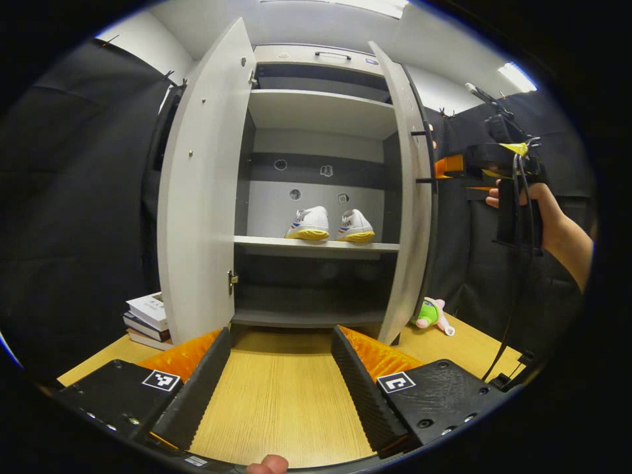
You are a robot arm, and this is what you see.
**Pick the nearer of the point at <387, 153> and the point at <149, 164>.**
The point at <387, 153>

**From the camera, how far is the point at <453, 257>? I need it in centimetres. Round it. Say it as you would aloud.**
Eighty-one centimetres

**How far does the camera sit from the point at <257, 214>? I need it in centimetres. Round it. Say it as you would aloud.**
Seventy-one centimetres

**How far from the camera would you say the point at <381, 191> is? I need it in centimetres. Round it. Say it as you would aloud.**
Seventy-five centimetres

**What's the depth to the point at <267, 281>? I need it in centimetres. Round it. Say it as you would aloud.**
Seventy-six centimetres

